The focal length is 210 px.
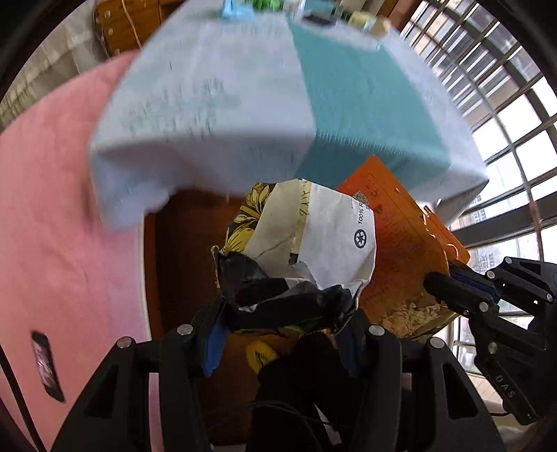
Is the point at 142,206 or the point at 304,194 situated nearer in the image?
the point at 304,194

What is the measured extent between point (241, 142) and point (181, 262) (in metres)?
0.686

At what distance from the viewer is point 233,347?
722mm

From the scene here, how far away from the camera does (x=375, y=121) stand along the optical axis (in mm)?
213

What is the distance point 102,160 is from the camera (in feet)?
0.540

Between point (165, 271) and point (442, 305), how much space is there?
837 millimetres

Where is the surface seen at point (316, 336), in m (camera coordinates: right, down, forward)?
(0.138, 0.358, 0.688)

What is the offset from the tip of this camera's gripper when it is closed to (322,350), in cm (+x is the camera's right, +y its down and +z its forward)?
(14.5, 33.2, 47.3)

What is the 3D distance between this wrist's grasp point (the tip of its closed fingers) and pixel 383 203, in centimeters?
9.3

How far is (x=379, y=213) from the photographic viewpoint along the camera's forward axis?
138 mm

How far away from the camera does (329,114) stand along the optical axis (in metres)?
0.201

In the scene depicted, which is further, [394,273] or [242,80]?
[242,80]

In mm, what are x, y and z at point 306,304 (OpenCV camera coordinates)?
(11, 26, 77)

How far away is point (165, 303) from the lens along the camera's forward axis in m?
0.713

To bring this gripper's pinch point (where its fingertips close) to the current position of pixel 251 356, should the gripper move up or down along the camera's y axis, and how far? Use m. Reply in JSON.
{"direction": "down", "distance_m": 0.410}

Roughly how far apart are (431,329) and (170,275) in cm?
81.8

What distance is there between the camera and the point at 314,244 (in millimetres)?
76

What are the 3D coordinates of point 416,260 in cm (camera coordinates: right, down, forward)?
(9.4, 1.7, 12.3)

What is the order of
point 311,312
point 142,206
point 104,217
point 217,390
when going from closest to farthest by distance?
1. point 311,312
2. point 104,217
3. point 142,206
4. point 217,390

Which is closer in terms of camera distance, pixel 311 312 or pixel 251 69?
pixel 311 312

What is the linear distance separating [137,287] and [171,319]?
0.379 meters

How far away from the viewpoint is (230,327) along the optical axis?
0.286 feet

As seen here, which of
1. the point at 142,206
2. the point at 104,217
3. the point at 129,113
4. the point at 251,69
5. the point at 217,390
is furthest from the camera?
the point at 217,390

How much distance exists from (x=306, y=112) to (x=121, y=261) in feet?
1.369

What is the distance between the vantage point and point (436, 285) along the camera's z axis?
107 millimetres

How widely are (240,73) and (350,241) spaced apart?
9.28 inches

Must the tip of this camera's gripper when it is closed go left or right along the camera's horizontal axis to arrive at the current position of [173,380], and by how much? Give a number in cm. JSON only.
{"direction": "left", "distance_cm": 3.1}
